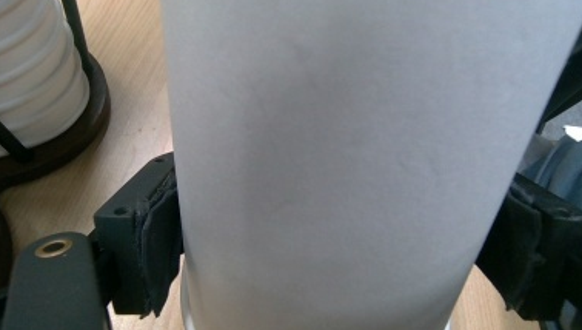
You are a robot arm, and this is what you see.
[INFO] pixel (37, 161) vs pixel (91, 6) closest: pixel (37, 161)
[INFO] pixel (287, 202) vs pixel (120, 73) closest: pixel (287, 202)
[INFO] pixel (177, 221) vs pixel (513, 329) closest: pixel (177, 221)
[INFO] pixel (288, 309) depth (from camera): 0.065 m
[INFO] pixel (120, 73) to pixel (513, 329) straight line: 0.286 m
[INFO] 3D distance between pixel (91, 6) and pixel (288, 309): 0.270 m
